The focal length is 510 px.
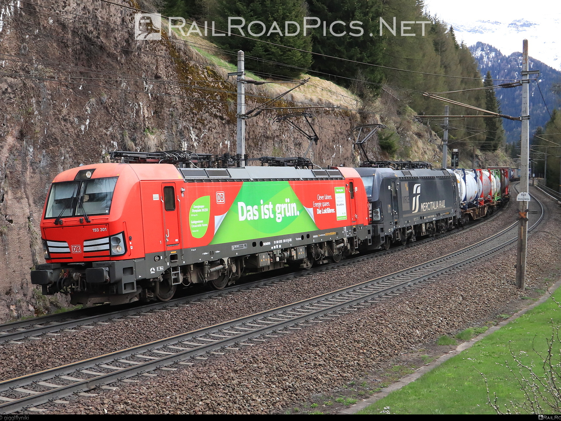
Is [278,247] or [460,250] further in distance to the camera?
[460,250]

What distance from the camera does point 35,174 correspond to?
621 inches

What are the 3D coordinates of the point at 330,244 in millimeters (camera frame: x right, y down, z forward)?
(1993, 1337, 20257)

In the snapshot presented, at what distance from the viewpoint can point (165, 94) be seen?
22.5 m

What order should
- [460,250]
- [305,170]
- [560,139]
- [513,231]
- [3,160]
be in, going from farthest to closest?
[560,139] → [513,231] → [460,250] → [305,170] → [3,160]

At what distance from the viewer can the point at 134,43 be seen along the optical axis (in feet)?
69.9

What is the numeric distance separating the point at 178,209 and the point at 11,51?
7913 millimetres

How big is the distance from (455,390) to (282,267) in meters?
11.2

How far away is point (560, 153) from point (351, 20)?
34973mm

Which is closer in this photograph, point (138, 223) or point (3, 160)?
point (138, 223)

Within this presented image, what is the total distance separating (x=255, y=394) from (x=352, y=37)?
43.0 meters

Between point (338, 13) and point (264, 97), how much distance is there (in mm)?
19344

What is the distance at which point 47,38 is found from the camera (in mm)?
17066

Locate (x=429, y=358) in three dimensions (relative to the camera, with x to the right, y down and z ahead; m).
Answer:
(2.81, 2.78, 9.60)

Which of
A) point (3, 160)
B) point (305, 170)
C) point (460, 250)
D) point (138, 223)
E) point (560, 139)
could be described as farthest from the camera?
point (560, 139)

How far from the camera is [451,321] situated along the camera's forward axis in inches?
478

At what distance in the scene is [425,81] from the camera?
210ft

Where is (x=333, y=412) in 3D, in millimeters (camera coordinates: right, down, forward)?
(737, 2793, 7075)

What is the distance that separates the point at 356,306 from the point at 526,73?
9.12 m

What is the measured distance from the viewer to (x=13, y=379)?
787 centimetres

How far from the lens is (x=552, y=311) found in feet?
41.0

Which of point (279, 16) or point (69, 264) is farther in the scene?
point (279, 16)

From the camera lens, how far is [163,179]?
41.7 ft
